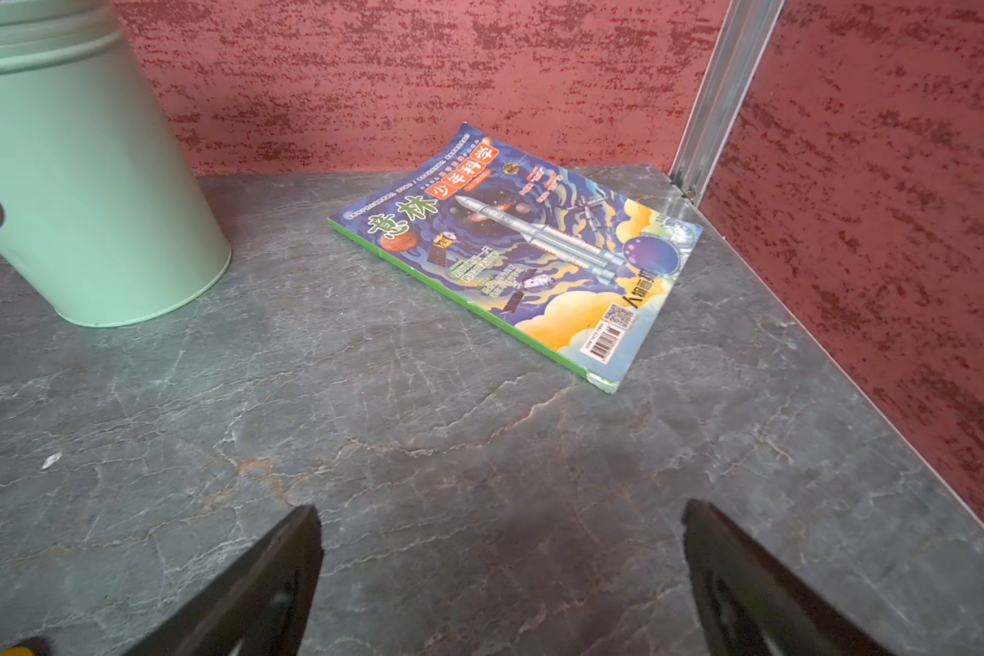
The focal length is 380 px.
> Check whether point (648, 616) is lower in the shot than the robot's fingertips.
Yes.
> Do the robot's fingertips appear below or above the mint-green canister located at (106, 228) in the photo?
Below.
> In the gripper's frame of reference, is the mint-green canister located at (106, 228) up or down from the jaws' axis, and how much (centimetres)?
3.1 cm up.
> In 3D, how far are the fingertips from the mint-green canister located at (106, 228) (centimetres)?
Around 26.4 cm.
